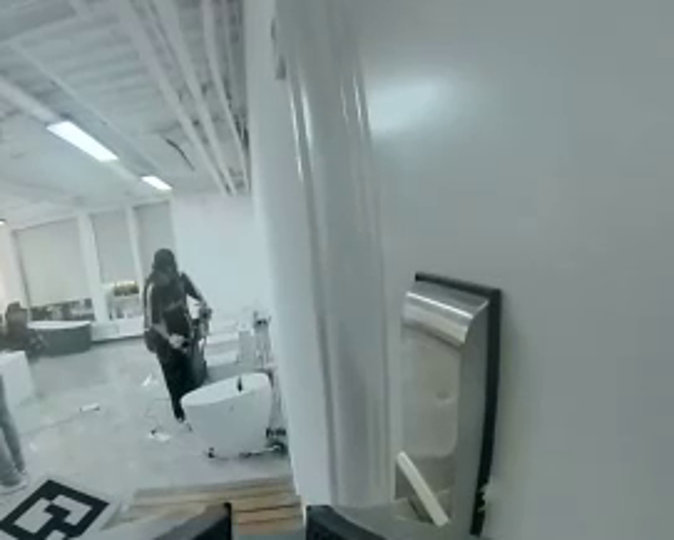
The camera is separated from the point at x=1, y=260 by 347 cm.
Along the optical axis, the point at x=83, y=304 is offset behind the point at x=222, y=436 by 155 cm.
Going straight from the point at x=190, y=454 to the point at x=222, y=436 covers 33 cm.
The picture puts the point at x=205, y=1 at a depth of 131 cm.
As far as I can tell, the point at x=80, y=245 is 389 cm from the camera.
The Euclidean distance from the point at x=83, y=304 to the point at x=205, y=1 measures 401 cm.
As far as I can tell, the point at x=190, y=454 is 244 cm from the camera.
